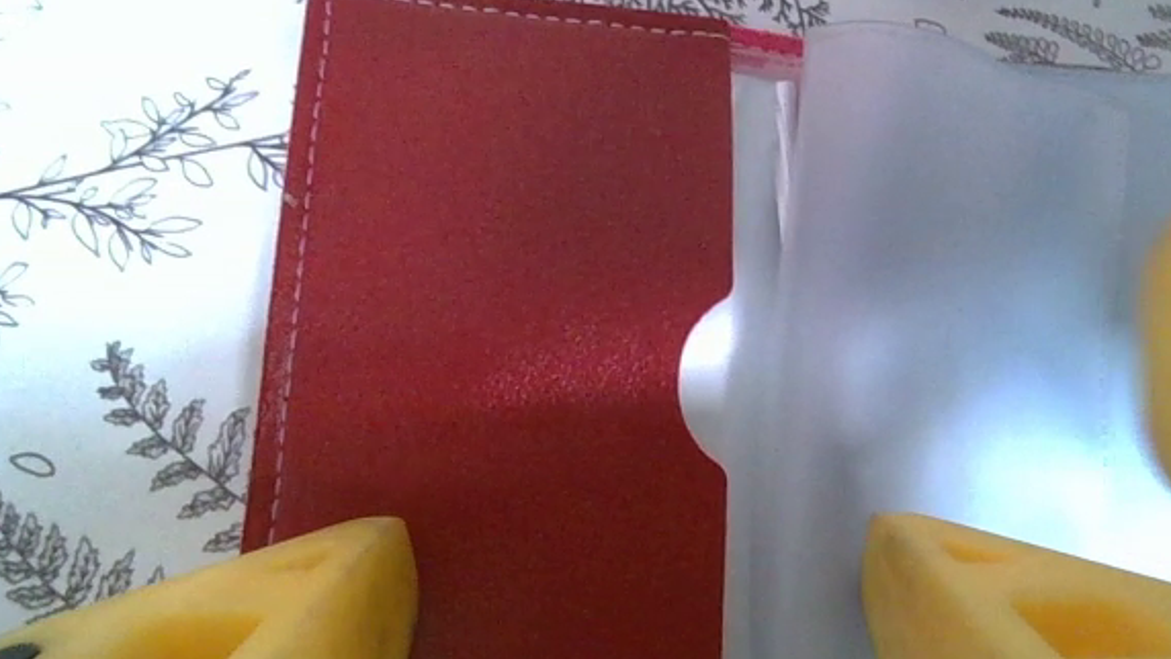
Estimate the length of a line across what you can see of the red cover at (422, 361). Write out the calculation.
True size ≈ 5.3 cm
Endpoints: (267, 358), (677, 368)
Apparent size = √((677 − 267)² + (368 − 358)²) = 410 px
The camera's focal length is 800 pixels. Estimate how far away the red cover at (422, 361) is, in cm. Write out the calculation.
Depth = focal length × true size ÷ apparent size = 800 × 5.3 ÷ 410 = 10.3 cm
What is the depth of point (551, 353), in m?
0.104
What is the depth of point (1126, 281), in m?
0.119
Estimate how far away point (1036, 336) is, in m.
0.112
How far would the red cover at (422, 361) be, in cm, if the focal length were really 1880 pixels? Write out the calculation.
Depth = focal length × true size ÷ apparent size = 1880 × 5.3 ÷ 410 = 24.3 cm
